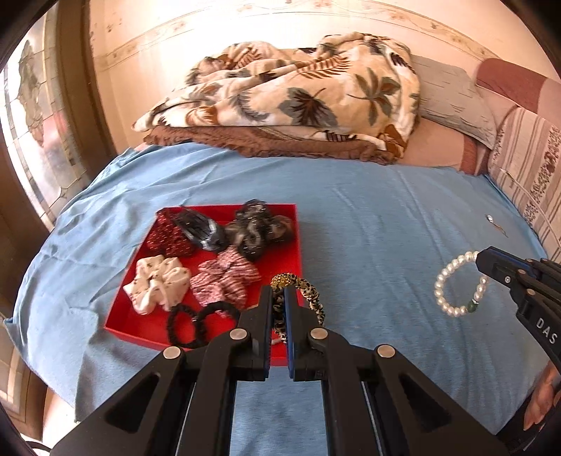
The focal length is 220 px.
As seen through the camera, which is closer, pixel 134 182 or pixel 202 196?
pixel 202 196

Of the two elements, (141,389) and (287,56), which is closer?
(141,389)

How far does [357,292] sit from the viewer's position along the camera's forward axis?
26.1 cm

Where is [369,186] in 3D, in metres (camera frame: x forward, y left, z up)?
(0.436, -0.199, 0.108)

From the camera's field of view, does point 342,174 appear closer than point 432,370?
No

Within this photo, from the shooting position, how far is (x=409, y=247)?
1.024ft

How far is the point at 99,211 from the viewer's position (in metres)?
0.38

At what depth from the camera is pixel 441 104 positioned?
15.50 inches

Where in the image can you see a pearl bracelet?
[456,291]

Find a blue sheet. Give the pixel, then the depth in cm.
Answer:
(368,218), 36.5 cm

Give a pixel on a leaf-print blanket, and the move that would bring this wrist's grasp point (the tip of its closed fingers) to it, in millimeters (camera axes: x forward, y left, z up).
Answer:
(288, 91), offset (314, -22, 387)

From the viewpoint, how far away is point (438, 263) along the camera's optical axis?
0.28 metres

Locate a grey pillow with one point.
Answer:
[452, 98]

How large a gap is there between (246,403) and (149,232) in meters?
0.28

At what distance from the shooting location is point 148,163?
0.53m

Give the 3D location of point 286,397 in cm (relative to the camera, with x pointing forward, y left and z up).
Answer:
(16.9, -0.7, -16.1)

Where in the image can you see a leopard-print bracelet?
[309,293]

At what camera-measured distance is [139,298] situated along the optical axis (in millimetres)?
213

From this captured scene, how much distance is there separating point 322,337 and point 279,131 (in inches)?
21.29

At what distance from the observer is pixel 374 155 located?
1.734 feet

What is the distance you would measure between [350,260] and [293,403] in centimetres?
20.7

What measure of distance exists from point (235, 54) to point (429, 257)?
2.799 feet

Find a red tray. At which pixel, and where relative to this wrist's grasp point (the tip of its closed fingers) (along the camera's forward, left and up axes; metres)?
(296, 242), offset (0.156, -0.024, 0.025)
